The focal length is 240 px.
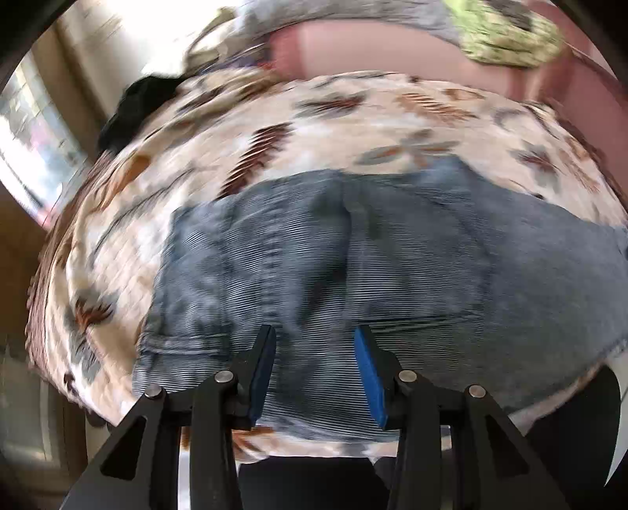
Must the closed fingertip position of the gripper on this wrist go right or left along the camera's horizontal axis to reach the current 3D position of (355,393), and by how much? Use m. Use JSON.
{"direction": "right", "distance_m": 0.020}

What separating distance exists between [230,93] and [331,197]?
17.75 inches

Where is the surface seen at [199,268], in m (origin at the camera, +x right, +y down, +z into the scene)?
(-0.080, -0.001, 0.157)

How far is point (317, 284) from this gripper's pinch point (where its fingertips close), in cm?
2.7

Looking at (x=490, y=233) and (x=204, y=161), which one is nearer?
(x=490, y=233)

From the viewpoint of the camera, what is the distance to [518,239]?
5.96 inches

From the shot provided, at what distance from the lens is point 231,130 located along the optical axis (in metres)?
0.319

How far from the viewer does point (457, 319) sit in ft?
0.416

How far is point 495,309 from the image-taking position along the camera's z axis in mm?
131

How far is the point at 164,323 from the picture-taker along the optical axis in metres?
0.143

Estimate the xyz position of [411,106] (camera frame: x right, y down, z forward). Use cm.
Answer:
(16.8, -27.7, 31.7)

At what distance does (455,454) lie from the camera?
0.048 meters

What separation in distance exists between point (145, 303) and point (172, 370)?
0.093 m

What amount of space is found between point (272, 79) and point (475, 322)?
2.159 feet

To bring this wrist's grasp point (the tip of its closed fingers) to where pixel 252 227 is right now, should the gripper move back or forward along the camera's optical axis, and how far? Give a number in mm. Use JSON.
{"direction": "forward", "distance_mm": 26}

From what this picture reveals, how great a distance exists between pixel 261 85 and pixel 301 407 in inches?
24.23

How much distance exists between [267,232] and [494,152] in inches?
13.52

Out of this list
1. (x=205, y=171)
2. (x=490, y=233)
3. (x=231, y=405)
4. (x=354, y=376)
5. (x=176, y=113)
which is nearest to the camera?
(x=231, y=405)

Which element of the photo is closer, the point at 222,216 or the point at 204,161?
the point at 222,216

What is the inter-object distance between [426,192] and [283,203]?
0.111m

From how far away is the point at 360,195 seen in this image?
0.510ft

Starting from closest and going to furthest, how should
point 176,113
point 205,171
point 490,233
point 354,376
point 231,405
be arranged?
point 231,405 → point 354,376 → point 490,233 → point 205,171 → point 176,113

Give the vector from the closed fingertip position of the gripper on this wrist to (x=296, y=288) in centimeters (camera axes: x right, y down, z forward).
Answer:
(-0.9, -2.4, 0.1)

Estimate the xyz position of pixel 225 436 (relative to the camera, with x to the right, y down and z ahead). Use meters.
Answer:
(-0.023, 0.044, 0.050)

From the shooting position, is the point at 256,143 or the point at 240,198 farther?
the point at 256,143

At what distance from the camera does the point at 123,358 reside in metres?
0.155

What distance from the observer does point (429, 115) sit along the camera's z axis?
300 millimetres
